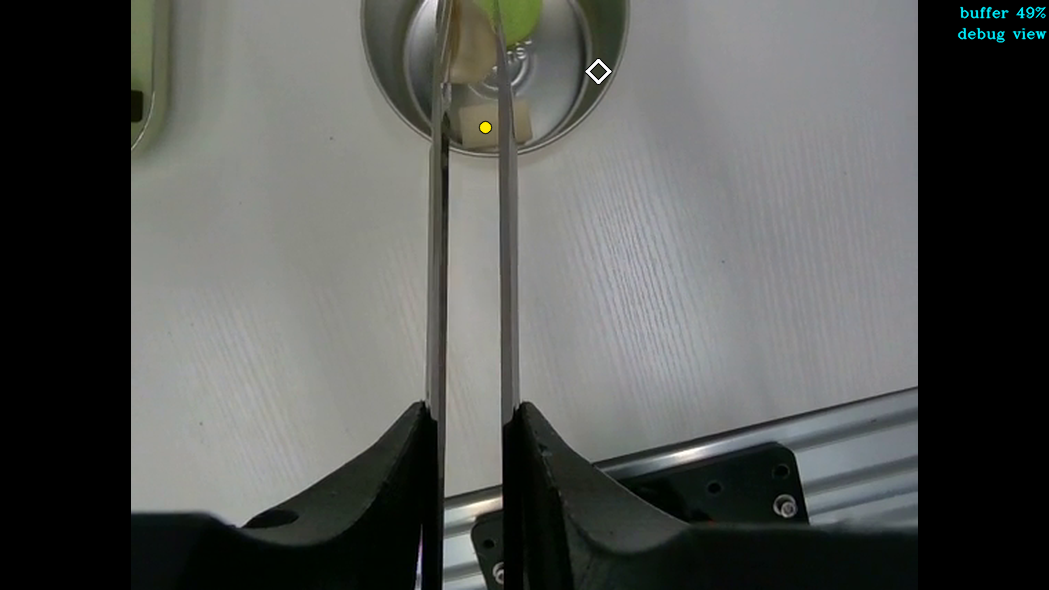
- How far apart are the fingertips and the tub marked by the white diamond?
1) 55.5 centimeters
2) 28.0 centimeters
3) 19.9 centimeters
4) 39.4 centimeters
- 3)
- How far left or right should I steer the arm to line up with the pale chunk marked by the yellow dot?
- right by 0.5 centimeters
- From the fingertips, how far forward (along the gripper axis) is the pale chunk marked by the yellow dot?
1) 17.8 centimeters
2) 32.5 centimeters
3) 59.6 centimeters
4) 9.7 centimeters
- 1)
